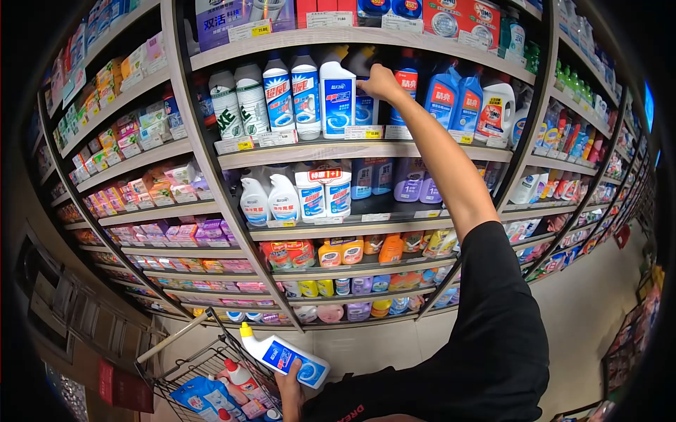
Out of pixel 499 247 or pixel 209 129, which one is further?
pixel 209 129

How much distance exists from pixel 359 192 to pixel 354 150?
29.2 cm

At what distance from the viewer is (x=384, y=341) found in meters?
1.40

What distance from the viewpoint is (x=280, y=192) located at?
0.63m

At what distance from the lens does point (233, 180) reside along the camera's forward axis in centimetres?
62.3

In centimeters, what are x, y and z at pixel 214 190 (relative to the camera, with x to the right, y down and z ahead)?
(-31.6, -6.4, 47.9)

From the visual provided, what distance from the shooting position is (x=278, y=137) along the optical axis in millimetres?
489

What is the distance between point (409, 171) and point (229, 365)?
39.09 inches

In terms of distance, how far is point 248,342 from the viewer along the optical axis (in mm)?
400

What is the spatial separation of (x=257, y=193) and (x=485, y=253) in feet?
1.98

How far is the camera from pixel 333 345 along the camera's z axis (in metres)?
1.41

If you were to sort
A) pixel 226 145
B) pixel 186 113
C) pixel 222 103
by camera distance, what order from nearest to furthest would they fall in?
pixel 186 113 → pixel 222 103 → pixel 226 145

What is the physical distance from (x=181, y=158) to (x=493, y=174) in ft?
3.81

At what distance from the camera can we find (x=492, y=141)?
51.2cm

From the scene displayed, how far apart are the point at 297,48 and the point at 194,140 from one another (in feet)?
1.00

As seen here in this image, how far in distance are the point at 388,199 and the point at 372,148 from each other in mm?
345

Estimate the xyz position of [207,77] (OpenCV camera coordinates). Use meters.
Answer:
(-0.326, -0.341, 0.378)

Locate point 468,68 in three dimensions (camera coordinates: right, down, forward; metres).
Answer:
(0.326, -0.376, 0.383)

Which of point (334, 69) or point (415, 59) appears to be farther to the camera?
point (415, 59)

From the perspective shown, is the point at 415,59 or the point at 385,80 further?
the point at 415,59

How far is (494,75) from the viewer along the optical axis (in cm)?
37.5

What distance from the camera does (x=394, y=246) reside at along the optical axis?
86.7cm

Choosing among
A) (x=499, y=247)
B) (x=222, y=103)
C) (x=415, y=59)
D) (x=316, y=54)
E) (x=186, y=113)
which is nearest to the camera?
(x=499, y=247)
